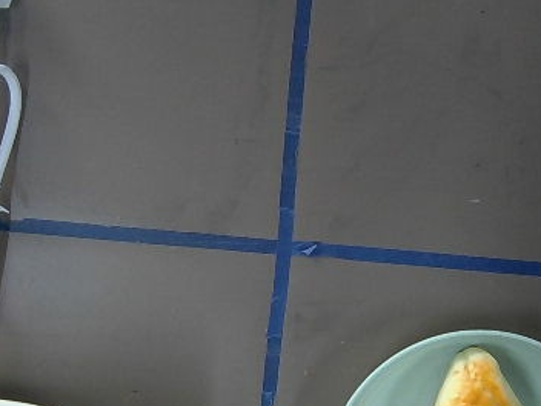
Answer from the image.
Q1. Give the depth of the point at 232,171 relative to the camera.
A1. 18.9 inches

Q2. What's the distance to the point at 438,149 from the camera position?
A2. 18.8 inches

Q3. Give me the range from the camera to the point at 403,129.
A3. 18.8 inches

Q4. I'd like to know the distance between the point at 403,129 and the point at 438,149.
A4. 1.1 inches

